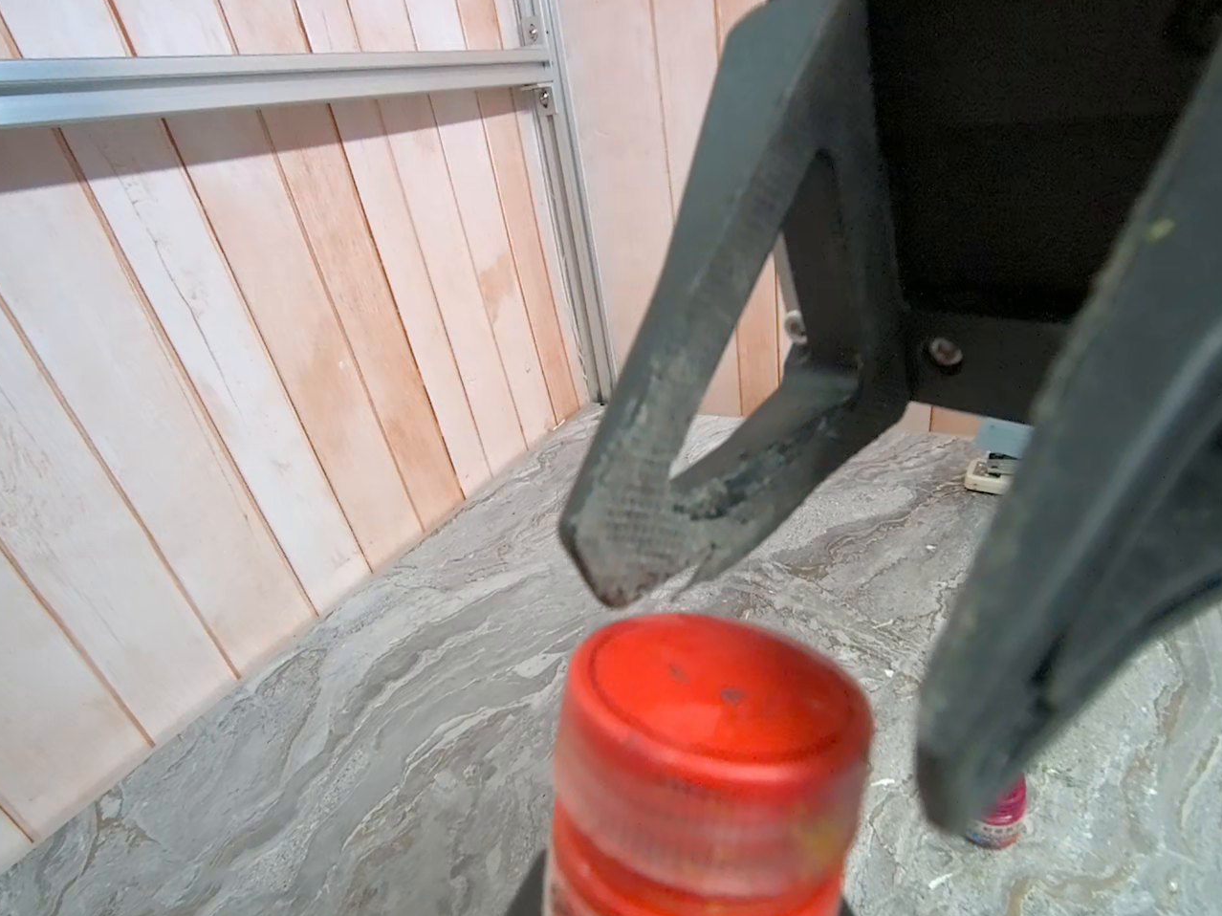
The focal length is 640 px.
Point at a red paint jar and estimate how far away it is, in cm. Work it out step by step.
Location: (712, 734)
Endpoints: (552, 826), (843, 867)
Apparent size = sqrt((843 - 552)**2 + (867 - 826)**2) = 294 px
Real size ~ 2.8 cm
Depth = focal length * real size / apparent size = 640 * 2.8 / 294 = 6.1 cm
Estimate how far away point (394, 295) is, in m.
0.593
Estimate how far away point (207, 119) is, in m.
0.450
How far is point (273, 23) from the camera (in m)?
0.480
